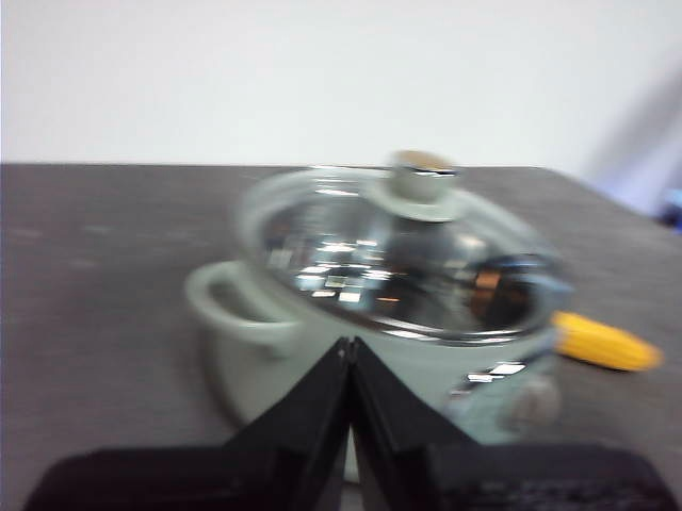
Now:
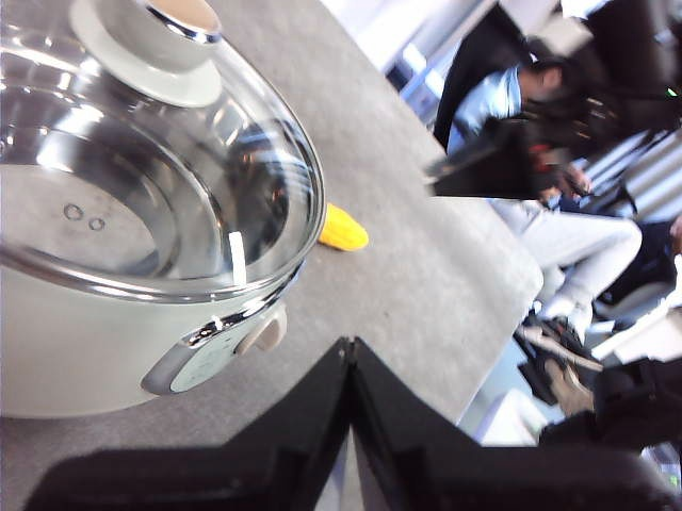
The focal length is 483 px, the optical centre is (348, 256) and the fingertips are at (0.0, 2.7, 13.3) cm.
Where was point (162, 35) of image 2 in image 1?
[417, 181]
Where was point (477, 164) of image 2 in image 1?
out of view
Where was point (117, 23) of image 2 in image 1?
[396, 185]
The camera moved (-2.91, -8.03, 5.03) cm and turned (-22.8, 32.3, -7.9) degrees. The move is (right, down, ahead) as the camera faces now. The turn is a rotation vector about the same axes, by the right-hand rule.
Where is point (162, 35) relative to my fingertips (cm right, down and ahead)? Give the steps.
In image 1: (417, 181)
Lens distortion: small
Without the rotation = (417, 181) rotated by (22.8, -32.3, 7.9) degrees = (145, -72)
Parallax in y = -72 − 35 = -107 px
Pixels from centre = -72 − 256 = -328 px
Depth = (focal length × move down − pixels from centre × move ahead) ÷ parallax = (483 × (-8.03) − (-328) × 5.03) ÷ (-107) = (-3878.49 − (-1649.84)) ÷ (-107) = -2228.65 ÷ (-107) = 20.8 cm
Right of the camera = (x − centre x) × depth ÷ focal length = (162 − 348) × 20.8 ÷ 483 = -8.0 cm
Down from the camera = (y − centre y) × depth ÷ focal length = (35 − 256) × 20.8 ÷ 483 = -9.5 cm
From the fingertips = (right, down, depth) − fingertips = (-8.0, -9.5, 20.8) − (0.0, 2.7, 13.3) = (-8.0, -12.2, 7.5) cm
Between the fingers? no
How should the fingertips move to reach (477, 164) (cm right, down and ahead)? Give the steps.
In image 1: out of view, so can't triangulate
Depth ≈ 36.1 cm
Right of the camera = (x − centre x) × depth ÷ focal length = (477 − 348) × 36.1 ÷ 483 = 9.6 cm
Down from the camera = (y − centre y) × depth ÷ focal length = (164 − 256) × 36.1 ÷ 483 = -6.9 cm
From the fingertips = (right, down, depth) − fingertips = (9.6, -6.9, 36.1) − (0.0, 2.7, 13.3) = (9.6, -9.6, 22.8) cm
Between the fingers? no
